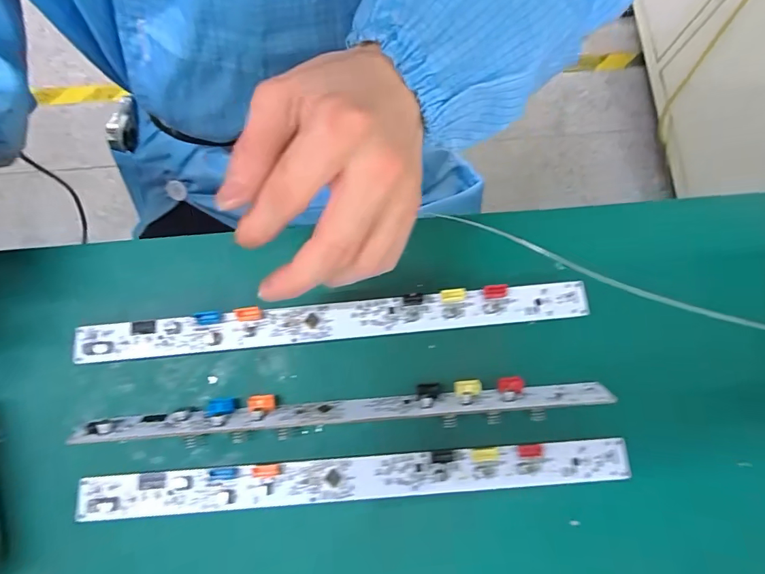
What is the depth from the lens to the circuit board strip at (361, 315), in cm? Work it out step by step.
Edge pixels: (74, 345), (585, 296)
Actual span parallel to the image plane: about 29.9 cm
Apparent span = sqrt((585 - 74)^2 + (345 - 296)^2) = 513 px
Focal length: about 440 px
Depth = focal length * actual span / apparent span = 440 * 29.9 / 513 = 25.6 cm
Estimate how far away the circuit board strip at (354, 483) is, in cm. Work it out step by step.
Edge pixels: (76, 502), (629, 458)
Actual span parallel to the image plane: about 29.8 cm
Apparent span = sqrt((629 - 76)^2 + (502 - 458)^2) = 555 px
Depth = focal length * actual span / apparent span = 440 * 29.8 / 555 = 23.6 cm
